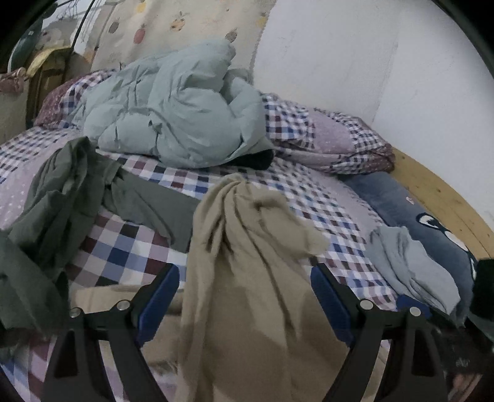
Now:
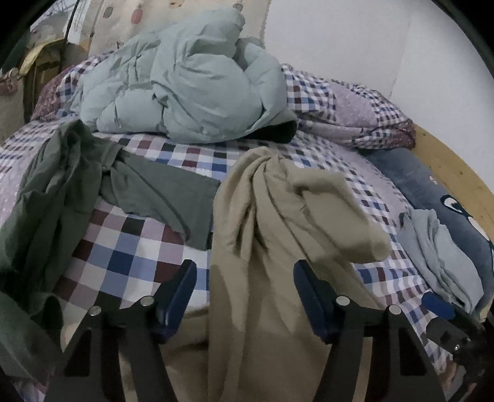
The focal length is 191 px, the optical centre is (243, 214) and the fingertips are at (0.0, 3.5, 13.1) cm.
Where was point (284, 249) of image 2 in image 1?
[244, 250]
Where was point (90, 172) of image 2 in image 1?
[94, 183]
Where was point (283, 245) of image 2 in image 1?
[244, 248]
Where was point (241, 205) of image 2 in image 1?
[214, 217]
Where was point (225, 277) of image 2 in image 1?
[197, 272]
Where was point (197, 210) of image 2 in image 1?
[181, 222]
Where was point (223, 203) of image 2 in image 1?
[200, 216]
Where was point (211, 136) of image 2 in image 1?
[196, 162]
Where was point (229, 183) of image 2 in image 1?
[206, 201]
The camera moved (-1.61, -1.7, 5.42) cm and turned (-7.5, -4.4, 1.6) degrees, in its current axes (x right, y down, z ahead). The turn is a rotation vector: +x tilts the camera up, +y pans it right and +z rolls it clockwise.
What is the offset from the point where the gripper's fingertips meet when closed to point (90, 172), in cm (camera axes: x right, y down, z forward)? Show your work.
In image 1: (94, 183)
Lens distortion: significant, but it mostly cancels in the depth
Corrected for the turn = (94, 183) rotated by (7.5, 4.4, -1.6) degrees = (112, 163)
Disparity in x = 112 - 90 = 22 px
Pixels from centre = 112 - 243 = -131 px
Depth = (focal length * move right - pixels from centre * move ahead) / disparity = (191 * (-1.61) - (-131) * 5.42) / 22 = (-307.51 - (-710.02)) / 22 = 402.51 / 22 = 18.3 cm
Right of the camera ≈ -19.8 cm
Down from the camera ≈ -5.5 cm
Offset = (right, down, depth) - fingertips = (-19.8, -5.5, 18.3) - (0.0, 3.5, 13.1) = (-19.8, -9.0, 5.2) cm
Between the fingers? no
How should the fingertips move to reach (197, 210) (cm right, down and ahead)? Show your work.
In image 1: (181, 222)
Lens distortion: small
Corrected for the turn = (181, 222) rotated by (7.5, 4.4, -1.6) degrees = (197, 199)
Disparity in y = 199 - 210 = -11 px
Pixels from centre = 199 - 214 = -15 px
Depth = (focal length * move down - pixels from centre * move ahead) / disparity = (191 * (-1.7) - (-15) * 5.42) / (-11) = (-324.7 - (-81.3)) / (-11) = -243.4 / (-11) = 22.1 cm
Right of the camera = (x - centre x) * depth / focal length = (197 - 243) * 22.1 / 191 = -5.3 cm
Down from the camera = (y - centre y) * depth / focal length = (210 - 214) * 22.1 / 191 = -0.5 cm
Offset = (right, down, depth) - fingertips = (-5.3, -0.5, 22.1) - (0.0, 3.5, 13.1) = (-5.3, -4.0, 9.0) cm
Between the fingers? no
